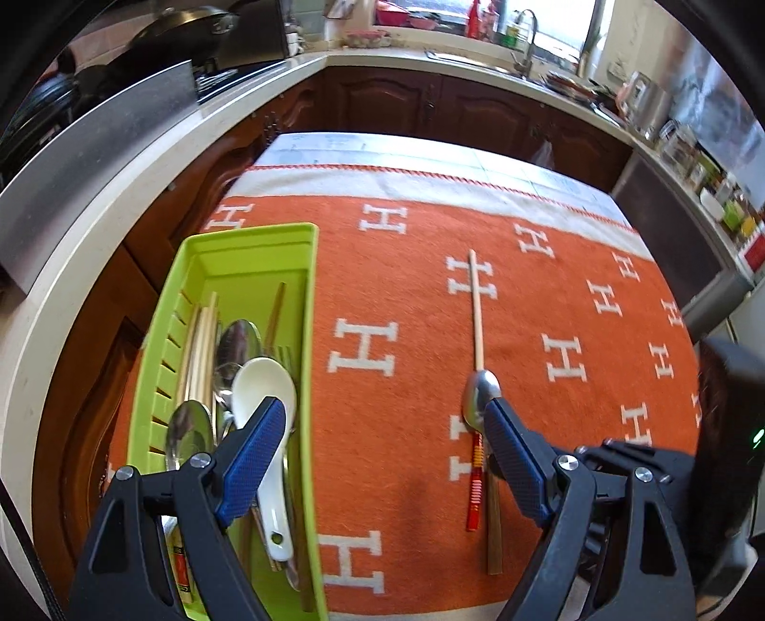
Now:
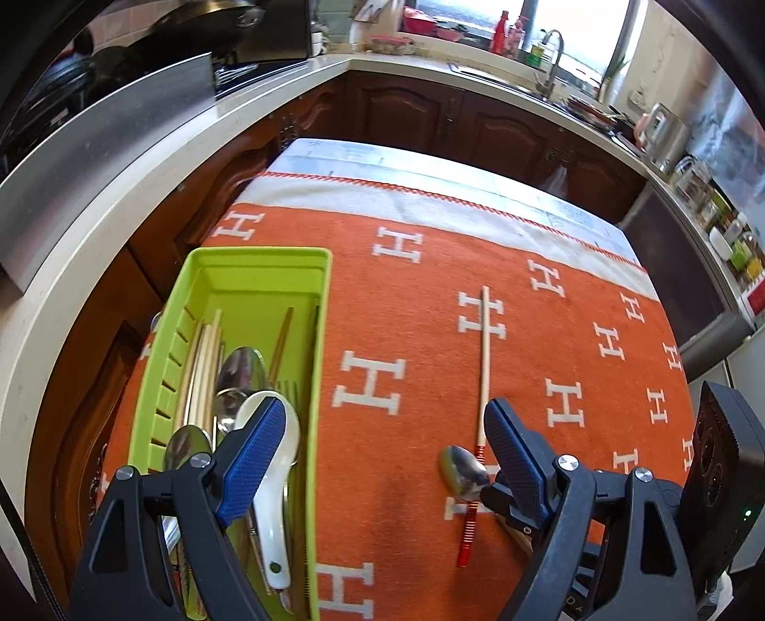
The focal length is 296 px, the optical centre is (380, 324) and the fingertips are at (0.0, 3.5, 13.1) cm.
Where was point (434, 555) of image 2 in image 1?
[443, 519]
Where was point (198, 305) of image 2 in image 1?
[194, 289]
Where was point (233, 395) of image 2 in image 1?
[230, 368]
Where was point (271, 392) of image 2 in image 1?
[266, 358]
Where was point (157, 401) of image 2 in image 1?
[157, 380]
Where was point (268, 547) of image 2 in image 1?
[269, 518]
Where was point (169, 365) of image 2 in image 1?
[168, 345]
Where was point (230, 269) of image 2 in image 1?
[222, 253]
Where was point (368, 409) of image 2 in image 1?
[363, 372]
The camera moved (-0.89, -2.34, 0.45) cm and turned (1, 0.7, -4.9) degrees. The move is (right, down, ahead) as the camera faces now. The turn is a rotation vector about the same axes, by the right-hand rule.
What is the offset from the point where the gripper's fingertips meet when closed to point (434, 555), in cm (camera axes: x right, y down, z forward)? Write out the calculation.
In image 1: (443, 519)
Lens distortion: too large to triangulate
Estimated depth ≈ 14.8 cm
Right of the camera ≈ 3.6 cm
Down from the camera ≈ 15.2 cm
Offset = (right, down, depth) − fingertips = (3.6, 15.2, 14.8) − (0.0, 3.5, 13.1) = (3.6, 11.7, 1.7) cm
Would the fingertips close on that exact spot? no
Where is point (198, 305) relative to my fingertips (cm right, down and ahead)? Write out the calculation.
In image 1: (194, 289)
Lens distortion: too large to triangulate
Estimated depth ≈ 20.7 cm
Right of the camera ≈ -14.9 cm
Down from the camera ≈ -1.6 cm
Offset = (right, down, depth) − fingertips = (-14.9, -1.6, 20.7) − (0.0, 3.5, 13.1) = (-14.9, -5.1, 7.6) cm
Would the fingertips close on that exact spot? no
